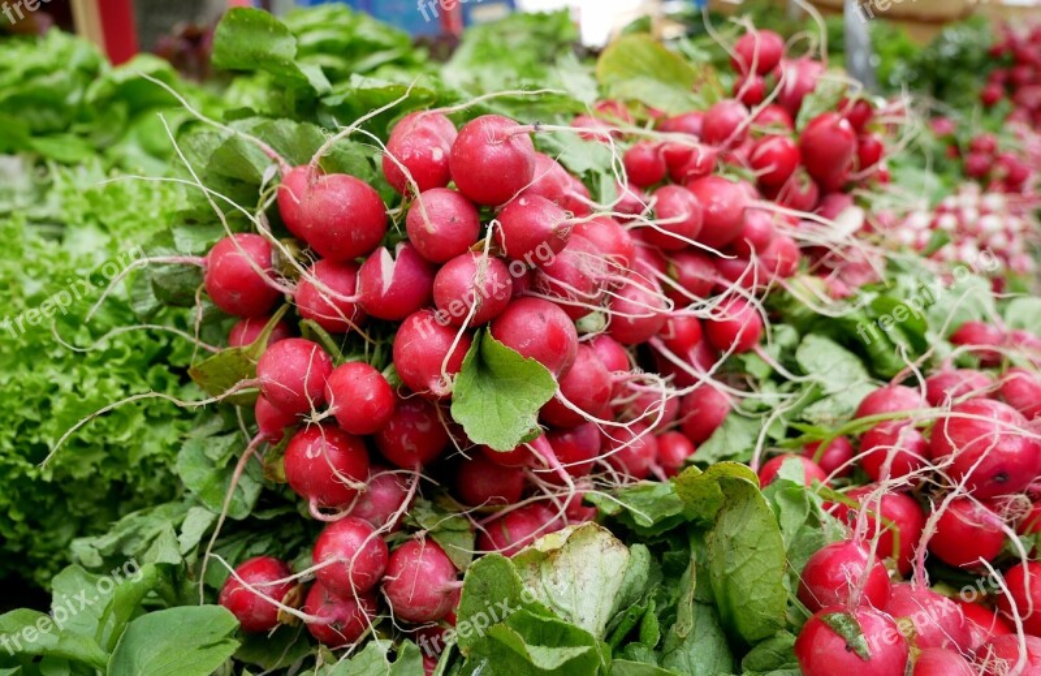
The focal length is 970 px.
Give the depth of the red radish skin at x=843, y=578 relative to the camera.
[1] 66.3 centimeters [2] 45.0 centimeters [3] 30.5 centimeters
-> 3
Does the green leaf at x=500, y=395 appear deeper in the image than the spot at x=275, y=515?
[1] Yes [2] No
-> 2
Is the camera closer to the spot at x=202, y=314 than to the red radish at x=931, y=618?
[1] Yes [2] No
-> 2
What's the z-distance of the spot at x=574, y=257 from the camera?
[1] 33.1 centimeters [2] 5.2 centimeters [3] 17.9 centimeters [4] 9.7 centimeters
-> 1
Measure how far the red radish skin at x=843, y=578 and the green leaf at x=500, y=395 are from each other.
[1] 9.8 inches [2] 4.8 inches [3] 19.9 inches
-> 2
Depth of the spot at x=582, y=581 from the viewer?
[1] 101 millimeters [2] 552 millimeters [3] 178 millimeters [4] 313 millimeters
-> 4
